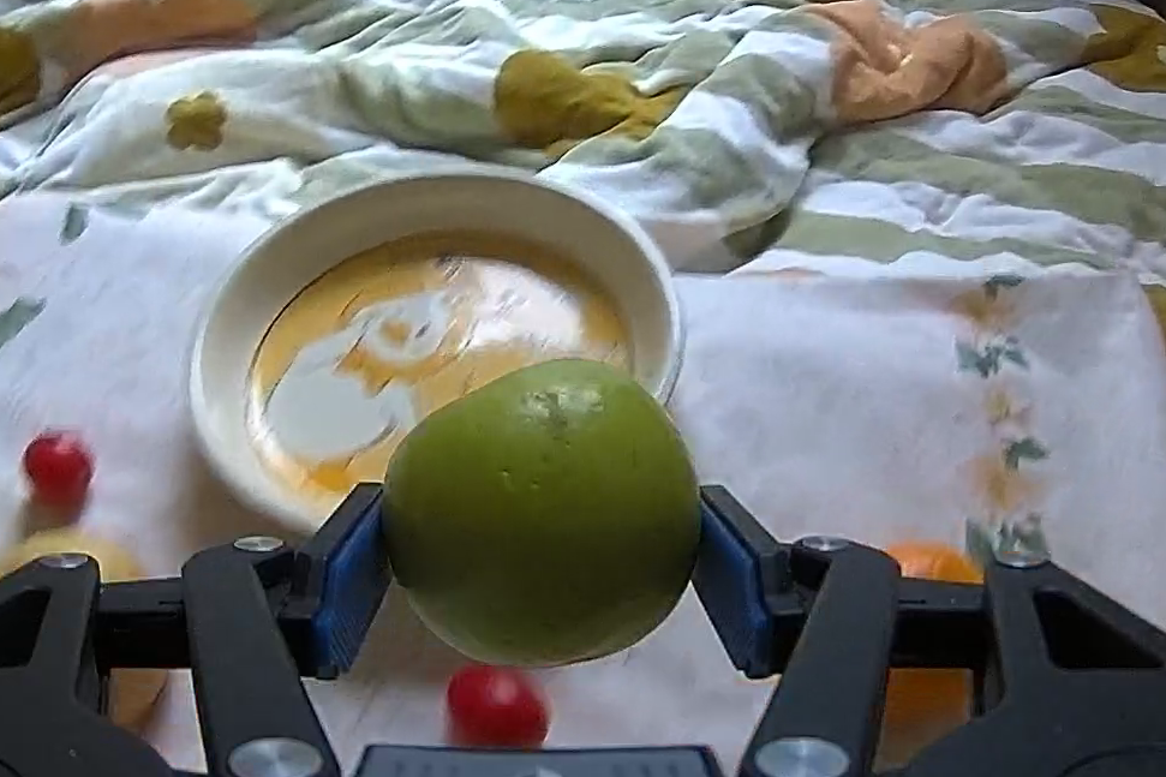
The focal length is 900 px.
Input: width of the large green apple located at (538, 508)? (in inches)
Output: Something like 1.7 in.
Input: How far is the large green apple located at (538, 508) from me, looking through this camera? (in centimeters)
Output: Its depth is about 11.2 cm.
